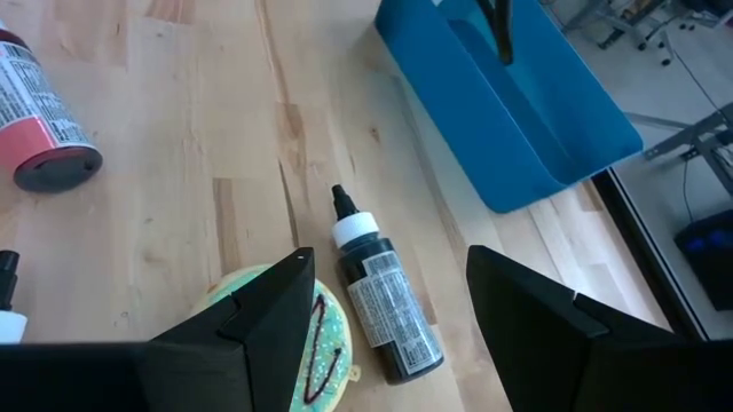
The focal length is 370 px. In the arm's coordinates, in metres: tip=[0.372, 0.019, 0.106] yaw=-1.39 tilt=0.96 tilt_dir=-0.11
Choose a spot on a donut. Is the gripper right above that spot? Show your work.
Donut: pixel (324, 373)
Where the gripper would land: (302, 342)
Offset right in the picture ≈ 0.006 m
Offset up in the picture ≈ -0.018 m
Picture right, in the arm's axes = (cos(yaw), sin(yaw)) = (cos(-1.39), sin(-1.39)) = (0.180, -0.984)
Picture up, in the arm's axes = (-sin(yaw), cos(yaw)) = (0.984, 0.180)
Move = offset right × picture right + offset up × picture up = 0.006 × (0.180, -0.984) + (-0.018) × (0.984, 0.180) = (-0.017, -0.009) m
New position = tip + move = (0.372, 0.019) + (-0.017, -0.009) = (0.355, 0.010) m
Distance to move = √((-0.017)² + (-0.009)²) = 0.019 m
Lined up (within 0.02 m)? 0.019 < 0.02, so yes
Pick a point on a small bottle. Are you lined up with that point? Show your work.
Small bottle: pixel (401, 337)
Where the gripper would land: (302, 342)
Offset right in the picture ≈ 0.046 m
Offset up in the picture ≈ 0.001 m
Picture right, in the arm's axes = (cos(yaw), sin(yaw)) = (cos(-1.39), sin(-1.39)) = (0.180, -0.984)
Picture up, in the arm's axes = (-sin(yaw), cos(yaw)) = (0.984, 0.180)
Move = offset right × picture right + offset up × picture up = 0.046 × (0.180, -0.984) + 0.001 × (0.984, 0.180) = (0.009, -0.045) m
New position = tip + move = (0.372, 0.019) + (0.009, -0.045) = (0.381, -0.026) m
Distance to move = √(0.009² + (-0.045)²) = 0.046 m
Lined up (within 0.02 m)? 0.046 ≥ 0.02, so no
